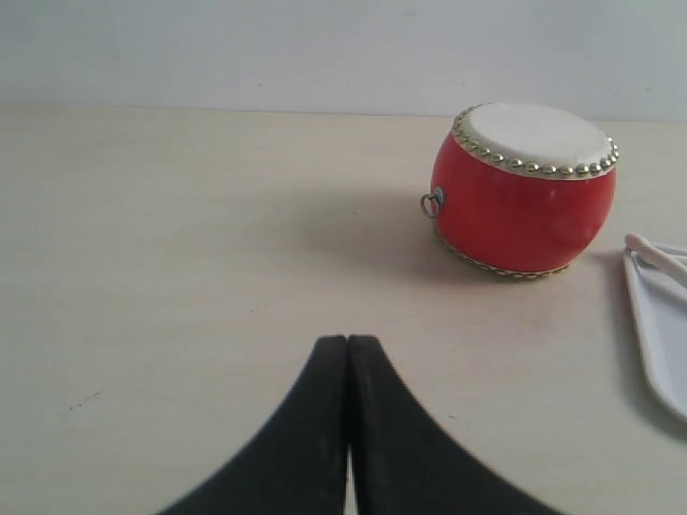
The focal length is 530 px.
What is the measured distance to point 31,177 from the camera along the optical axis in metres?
0.50

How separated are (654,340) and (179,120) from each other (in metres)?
0.52

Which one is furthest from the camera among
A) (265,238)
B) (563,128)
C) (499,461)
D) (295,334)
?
(265,238)

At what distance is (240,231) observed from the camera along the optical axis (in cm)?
44.9

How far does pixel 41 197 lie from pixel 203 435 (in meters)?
0.29

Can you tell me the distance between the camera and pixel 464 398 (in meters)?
0.32

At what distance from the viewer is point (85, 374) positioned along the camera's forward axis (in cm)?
32.1

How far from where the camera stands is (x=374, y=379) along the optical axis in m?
0.09

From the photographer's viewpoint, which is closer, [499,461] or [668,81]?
[499,461]

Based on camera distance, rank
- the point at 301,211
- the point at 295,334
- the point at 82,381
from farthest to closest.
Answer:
the point at 301,211 > the point at 295,334 > the point at 82,381

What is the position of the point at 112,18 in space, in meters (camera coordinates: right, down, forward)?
(-0.250, -0.234, 0.581)

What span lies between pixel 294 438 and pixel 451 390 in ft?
0.89

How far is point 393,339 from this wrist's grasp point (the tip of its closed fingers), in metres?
0.25

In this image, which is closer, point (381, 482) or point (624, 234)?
point (381, 482)

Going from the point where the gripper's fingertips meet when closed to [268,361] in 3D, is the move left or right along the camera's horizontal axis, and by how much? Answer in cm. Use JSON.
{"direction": "left", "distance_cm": 4.8}

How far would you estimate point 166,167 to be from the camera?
529 millimetres

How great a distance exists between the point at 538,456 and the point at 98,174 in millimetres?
443

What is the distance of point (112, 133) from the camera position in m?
0.58

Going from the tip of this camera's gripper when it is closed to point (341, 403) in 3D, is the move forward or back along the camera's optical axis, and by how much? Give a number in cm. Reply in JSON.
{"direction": "back", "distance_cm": 3.0}

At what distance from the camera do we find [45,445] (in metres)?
0.28

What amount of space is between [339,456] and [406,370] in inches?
10.80

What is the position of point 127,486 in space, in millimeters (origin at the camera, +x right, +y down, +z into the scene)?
(-108, 127, 268)

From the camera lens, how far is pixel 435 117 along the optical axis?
0.68m

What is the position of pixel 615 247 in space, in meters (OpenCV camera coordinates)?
(0.239, 0.012, 0.466)

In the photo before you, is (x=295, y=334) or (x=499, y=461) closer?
(x=499, y=461)

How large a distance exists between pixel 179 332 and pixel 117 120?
1.161 feet

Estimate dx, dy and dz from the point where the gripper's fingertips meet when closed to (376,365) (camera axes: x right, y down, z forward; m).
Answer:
(0.005, -0.007, -0.020)
